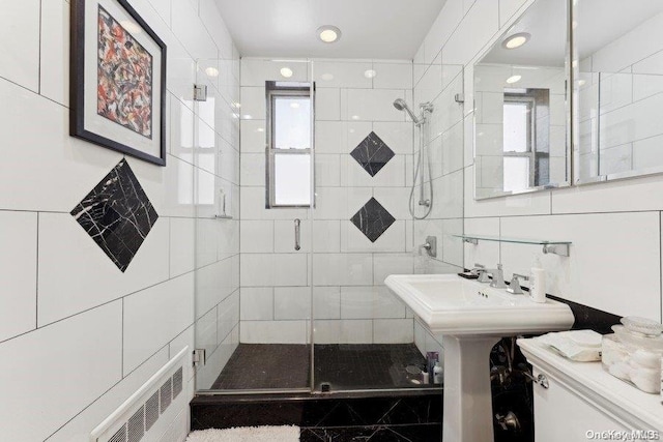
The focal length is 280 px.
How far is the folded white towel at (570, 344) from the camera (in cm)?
74.3
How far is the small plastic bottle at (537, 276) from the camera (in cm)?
98.7
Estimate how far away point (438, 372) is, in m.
1.62
